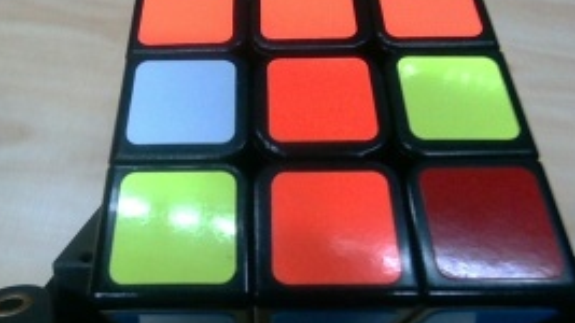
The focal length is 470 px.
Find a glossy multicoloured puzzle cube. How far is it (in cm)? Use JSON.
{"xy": [321, 141], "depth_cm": 6.4}
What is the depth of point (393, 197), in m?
0.060
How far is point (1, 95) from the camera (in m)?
0.166
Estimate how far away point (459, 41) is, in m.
0.071
